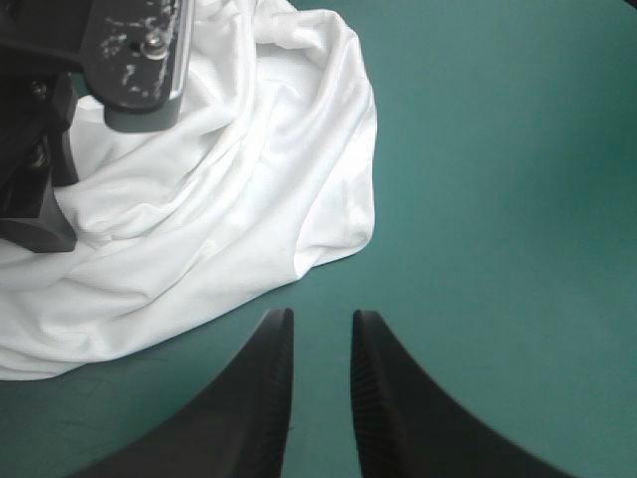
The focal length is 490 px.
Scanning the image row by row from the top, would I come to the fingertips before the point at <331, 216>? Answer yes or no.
No.
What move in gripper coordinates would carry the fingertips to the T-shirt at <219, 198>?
Left 69 mm, down 35 mm and forward 217 mm.
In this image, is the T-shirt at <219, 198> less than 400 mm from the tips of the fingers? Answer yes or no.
Yes.
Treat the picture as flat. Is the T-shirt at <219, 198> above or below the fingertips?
Above.
